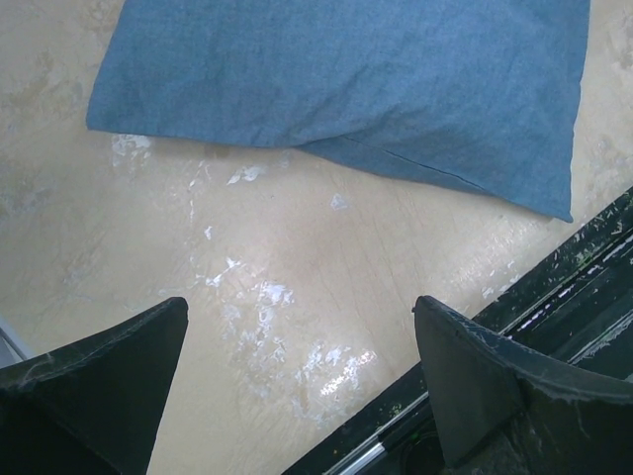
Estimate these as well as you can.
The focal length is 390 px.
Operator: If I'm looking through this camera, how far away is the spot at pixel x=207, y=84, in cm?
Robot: I'd say 30.5 cm.
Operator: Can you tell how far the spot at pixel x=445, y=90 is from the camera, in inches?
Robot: It's 11.8 in away.
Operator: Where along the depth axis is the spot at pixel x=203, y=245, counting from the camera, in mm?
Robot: Its depth is about 387 mm.
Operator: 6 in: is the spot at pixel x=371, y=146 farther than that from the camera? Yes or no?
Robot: yes
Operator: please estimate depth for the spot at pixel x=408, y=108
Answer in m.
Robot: Looks like 0.304 m.
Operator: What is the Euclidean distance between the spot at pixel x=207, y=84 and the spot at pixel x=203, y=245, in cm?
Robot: Just about 15.6 cm.
